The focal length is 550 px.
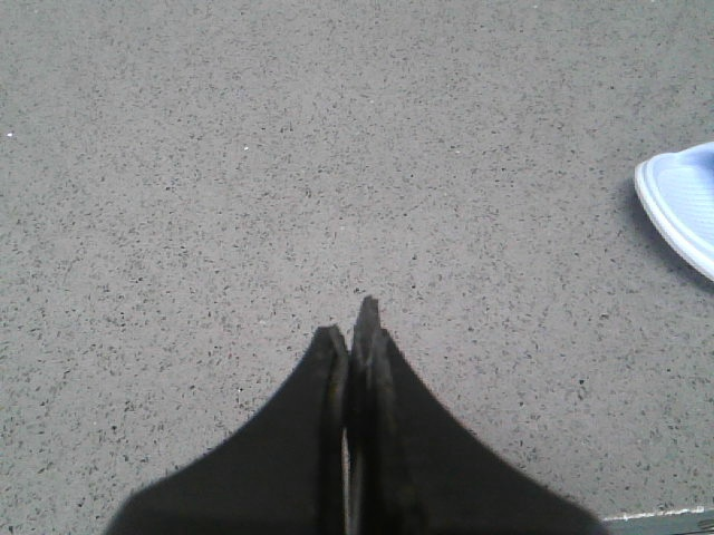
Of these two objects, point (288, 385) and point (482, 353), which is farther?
point (482, 353)

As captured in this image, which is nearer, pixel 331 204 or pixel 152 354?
pixel 152 354

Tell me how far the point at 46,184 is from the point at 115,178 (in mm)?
49

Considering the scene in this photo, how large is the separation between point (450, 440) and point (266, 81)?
39.6 centimetres

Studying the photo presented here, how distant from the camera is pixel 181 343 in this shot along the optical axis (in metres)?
0.31

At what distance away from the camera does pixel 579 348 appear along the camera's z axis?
0.29 m

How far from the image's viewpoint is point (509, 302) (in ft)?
1.02

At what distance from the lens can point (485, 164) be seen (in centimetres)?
36.8

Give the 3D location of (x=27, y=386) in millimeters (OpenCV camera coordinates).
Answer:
(-181, 79, 302)

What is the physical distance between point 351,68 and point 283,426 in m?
0.39

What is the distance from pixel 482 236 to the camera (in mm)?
335

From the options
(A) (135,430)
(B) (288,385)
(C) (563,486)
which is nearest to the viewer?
(B) (288,385)

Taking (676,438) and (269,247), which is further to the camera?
(269,247)

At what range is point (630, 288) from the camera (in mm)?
310

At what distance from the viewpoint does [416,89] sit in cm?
41.4

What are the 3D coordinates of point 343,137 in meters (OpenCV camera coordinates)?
(-0.011, -0.075, 0.392)

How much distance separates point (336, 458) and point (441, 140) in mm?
324

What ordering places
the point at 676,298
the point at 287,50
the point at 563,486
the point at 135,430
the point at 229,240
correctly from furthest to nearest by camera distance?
the point at 287,50 → the point at 229,240 → the point at 676,298 → the point at 135,430 → the point at 563,486

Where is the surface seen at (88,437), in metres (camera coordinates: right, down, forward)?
(-0.139, 0.100, 0.284)

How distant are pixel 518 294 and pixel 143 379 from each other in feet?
0.70

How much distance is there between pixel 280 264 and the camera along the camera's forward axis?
0.33 metres

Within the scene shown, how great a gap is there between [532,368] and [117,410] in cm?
21.9

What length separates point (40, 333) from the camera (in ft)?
1.05
